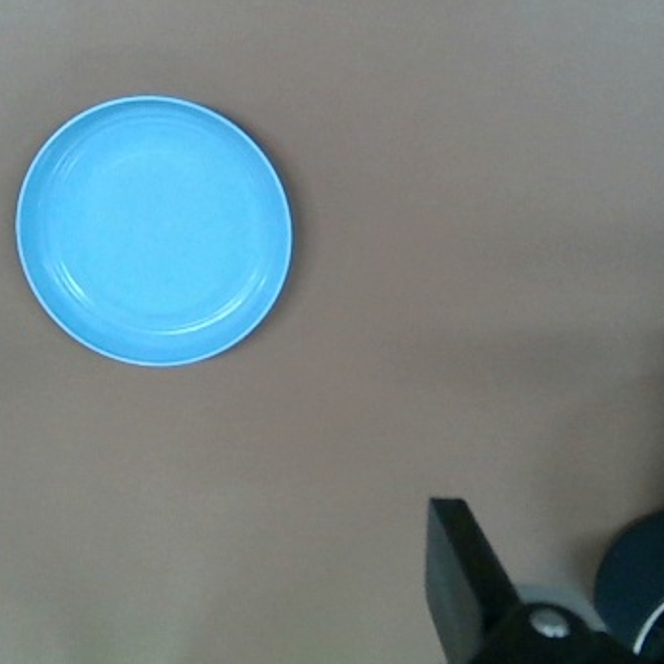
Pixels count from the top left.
Query: The blue plate at pixel (155,234): left or right of the hand?
Result: left
Query: Given the gripper's current pointing direction, how far ahead of the fingertips is the blue plate at pixel (155,234)?
Result: 0.393 m
Query: In the end effector frame, what up/down move lines me up with the blue plate at pixel (155,234)?
Result: up 0.023 m
